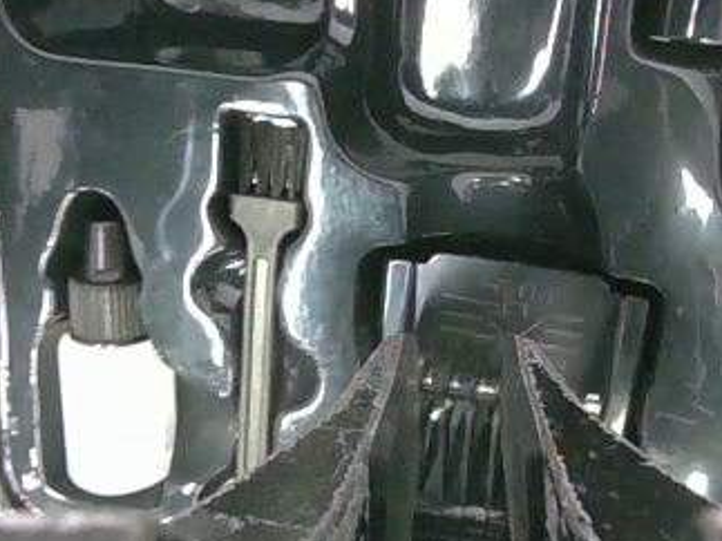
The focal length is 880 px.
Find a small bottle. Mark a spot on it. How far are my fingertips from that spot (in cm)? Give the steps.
Where the fingertips would meet: pixel (460, 356), depth ~ 14.9 cm
Small bottle: pixel (115, 383), depth ~ 16.2 cm
Forward = object depth - fingertip depth = 16.2 - 14.9 = 1.3 cm
Right of the fingertips ~ -6.4 cm
Down from the fingertips ~ 0.7 cm
Distance = sqrt(forward**2 + right**2 + down**2) = sqrt(1.3**2 + (-6.4)**2 + 0.7**2) = 6.6 cm
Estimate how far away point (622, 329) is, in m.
0.15
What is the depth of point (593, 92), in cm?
13.8
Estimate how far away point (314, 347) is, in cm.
15.5
